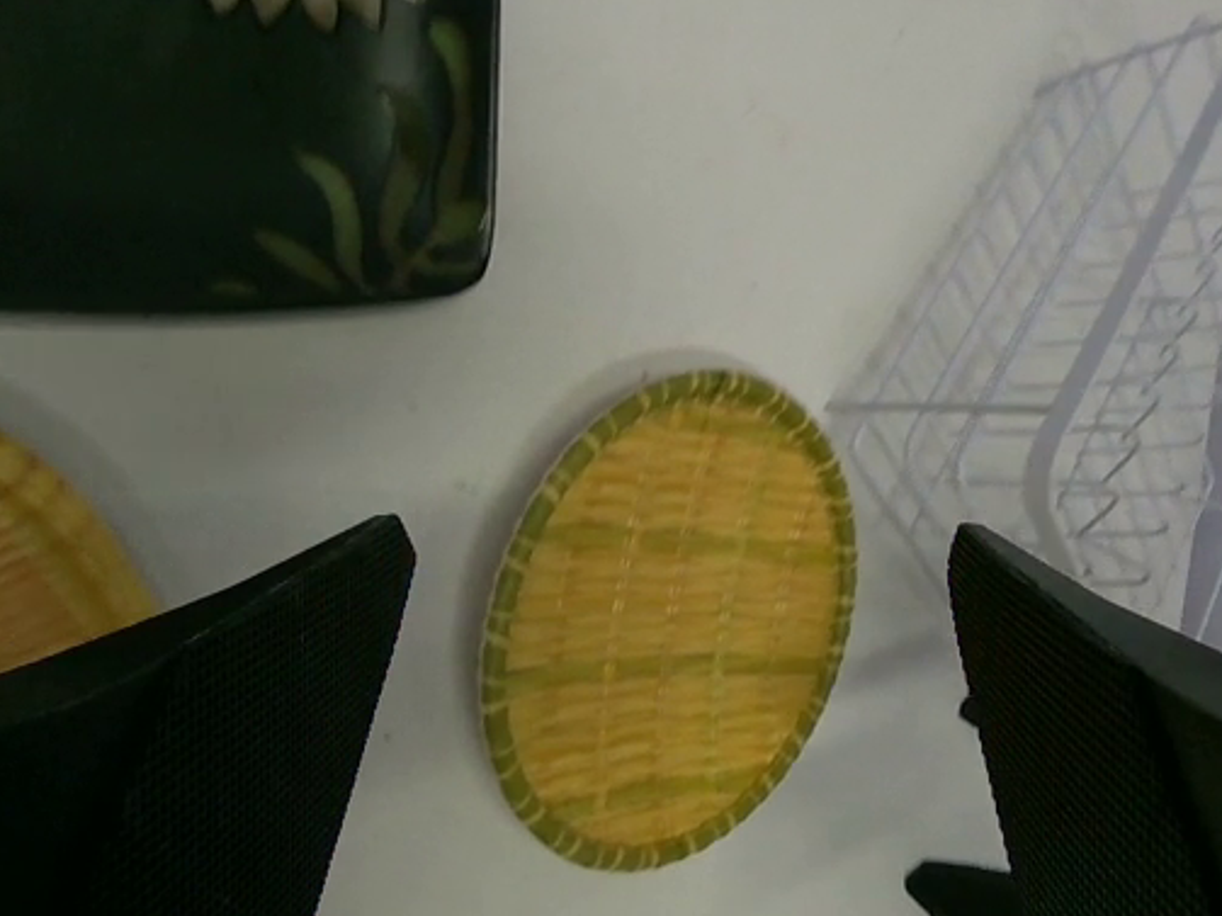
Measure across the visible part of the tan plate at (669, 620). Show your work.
True span ≈ 17.4 cm
Edges: (588, 863), (750, 376)
Span in pixels = sqrt((750 - 588)^2 + (863 - 376)^2) = 513 px
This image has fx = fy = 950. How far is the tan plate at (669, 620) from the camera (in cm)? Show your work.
Depth = focal length * true span / span in pixels = 950 * 17.4 / 513 = 32.2 cm
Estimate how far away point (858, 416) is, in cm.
42.3
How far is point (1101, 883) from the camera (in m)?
0.090
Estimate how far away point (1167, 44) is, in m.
0.614
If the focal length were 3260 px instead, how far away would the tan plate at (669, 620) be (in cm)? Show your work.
Depth = focal length * true span / span in pixels = 3260 * 17.4 / 513 = 110.6 cm
